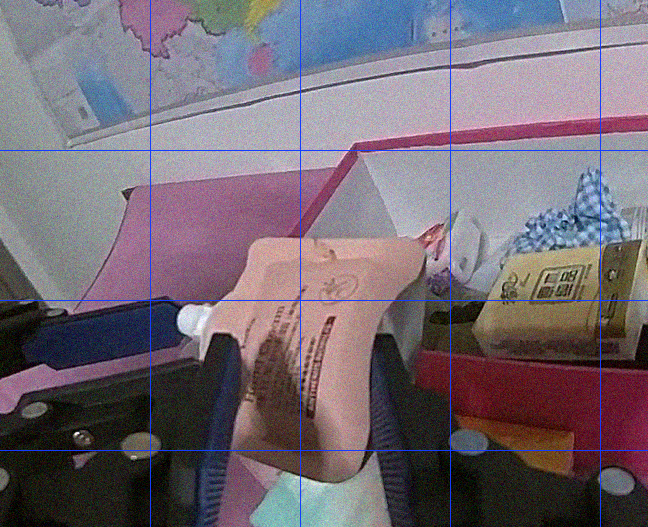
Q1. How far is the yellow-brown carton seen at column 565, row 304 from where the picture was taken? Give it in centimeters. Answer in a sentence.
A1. That's 19.2 cm.

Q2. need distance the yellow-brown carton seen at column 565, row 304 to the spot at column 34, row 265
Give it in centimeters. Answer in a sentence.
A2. My estimate is 161.4 cm.

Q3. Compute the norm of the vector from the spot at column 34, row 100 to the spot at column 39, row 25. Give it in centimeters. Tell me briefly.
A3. Around 19.1 cm.

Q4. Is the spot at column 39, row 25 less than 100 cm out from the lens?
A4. Yes.

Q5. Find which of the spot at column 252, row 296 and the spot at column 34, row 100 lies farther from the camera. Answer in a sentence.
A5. That would be the spot at column 34, row 100.

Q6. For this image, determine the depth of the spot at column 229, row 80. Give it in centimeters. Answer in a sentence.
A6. It's about 48.2 cm away.

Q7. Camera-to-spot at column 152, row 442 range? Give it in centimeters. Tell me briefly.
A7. Estimated at 7.9 cm.

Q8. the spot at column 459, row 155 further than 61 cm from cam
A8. No.

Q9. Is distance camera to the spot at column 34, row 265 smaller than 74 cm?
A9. No.

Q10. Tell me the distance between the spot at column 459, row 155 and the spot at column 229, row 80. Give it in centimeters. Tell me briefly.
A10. About 26.4 cm apart.

